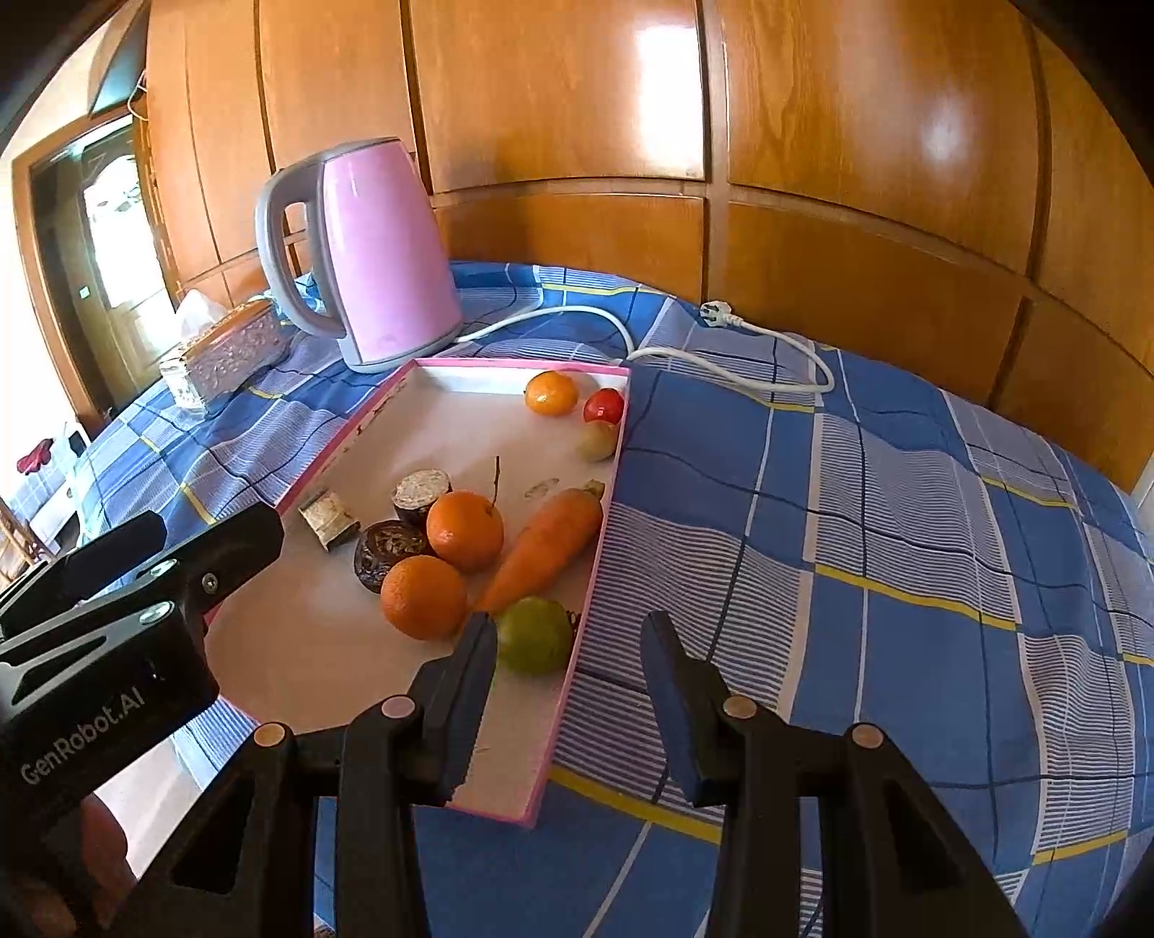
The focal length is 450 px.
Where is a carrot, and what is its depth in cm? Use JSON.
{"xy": [549, 548], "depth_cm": 20.2}
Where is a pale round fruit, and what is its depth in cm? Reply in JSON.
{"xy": [597, 439], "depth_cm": 27.2}
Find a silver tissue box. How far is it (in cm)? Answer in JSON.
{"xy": [223, 354], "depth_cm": 41.4}
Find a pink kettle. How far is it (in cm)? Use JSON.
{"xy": [382, 253], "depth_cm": 33.7}
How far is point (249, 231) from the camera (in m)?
0.63
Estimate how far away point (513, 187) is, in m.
0.44
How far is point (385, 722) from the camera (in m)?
0.07
